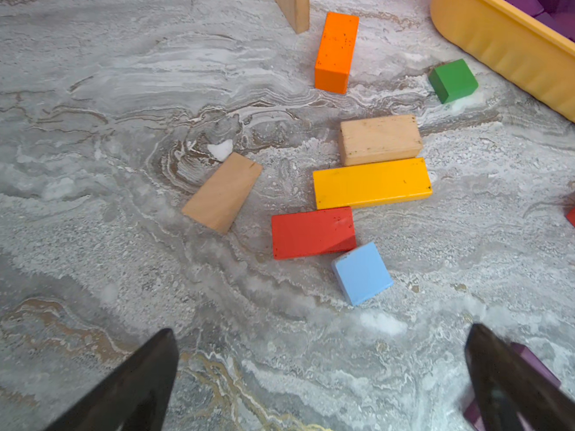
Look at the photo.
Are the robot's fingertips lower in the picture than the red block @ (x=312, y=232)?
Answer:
yes
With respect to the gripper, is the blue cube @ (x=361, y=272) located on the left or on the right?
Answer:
right
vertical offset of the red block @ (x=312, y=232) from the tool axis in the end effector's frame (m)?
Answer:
down by 0.045 meters
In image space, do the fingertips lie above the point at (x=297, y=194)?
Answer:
no
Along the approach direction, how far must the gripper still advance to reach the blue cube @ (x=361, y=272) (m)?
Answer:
approx. 0.082 meters
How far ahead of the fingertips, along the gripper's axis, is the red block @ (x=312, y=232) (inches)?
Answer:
approx. 4.4 inches
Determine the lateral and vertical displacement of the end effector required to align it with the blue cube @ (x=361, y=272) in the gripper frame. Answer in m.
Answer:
right by 0.025 meters, down by 0.053 meters
